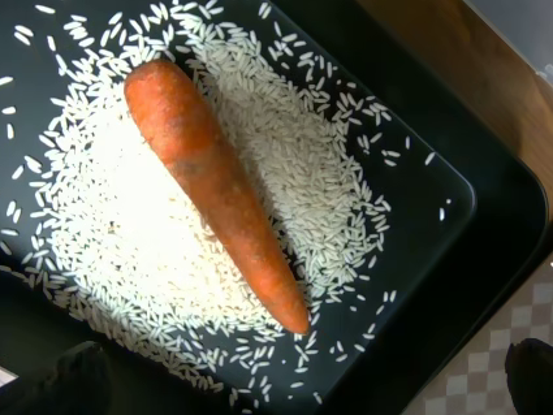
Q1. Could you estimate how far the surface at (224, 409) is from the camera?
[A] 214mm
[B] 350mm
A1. A

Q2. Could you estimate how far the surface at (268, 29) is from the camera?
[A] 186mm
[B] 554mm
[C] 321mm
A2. A

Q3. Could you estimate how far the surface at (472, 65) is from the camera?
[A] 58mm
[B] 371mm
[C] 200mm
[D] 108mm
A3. C

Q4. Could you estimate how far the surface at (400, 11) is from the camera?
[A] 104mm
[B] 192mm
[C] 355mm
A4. B

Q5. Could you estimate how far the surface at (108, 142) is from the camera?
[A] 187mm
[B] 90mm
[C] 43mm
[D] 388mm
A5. A

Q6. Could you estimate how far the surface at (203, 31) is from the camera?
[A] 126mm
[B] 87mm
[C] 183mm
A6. C

